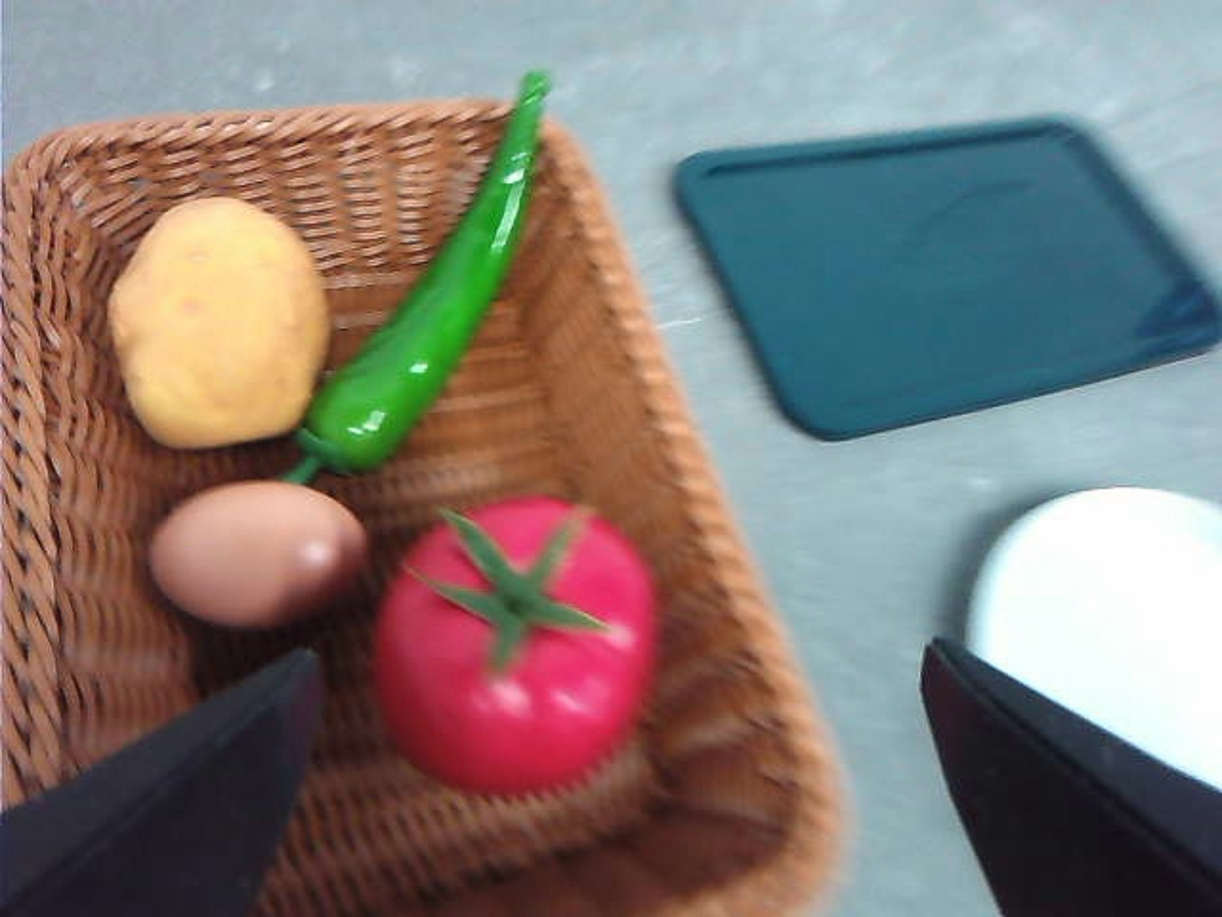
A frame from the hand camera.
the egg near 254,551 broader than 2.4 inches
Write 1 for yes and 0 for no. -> 0
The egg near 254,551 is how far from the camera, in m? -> Approximately 0.251 meters
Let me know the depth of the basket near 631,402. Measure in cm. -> Approximately 29.5 centimeters
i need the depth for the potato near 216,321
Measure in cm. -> Approximately 26.4 centimeters
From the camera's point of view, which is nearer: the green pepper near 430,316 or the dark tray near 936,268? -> The green pepper
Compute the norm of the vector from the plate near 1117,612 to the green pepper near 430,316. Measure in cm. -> Approximately 29.2 centimeters
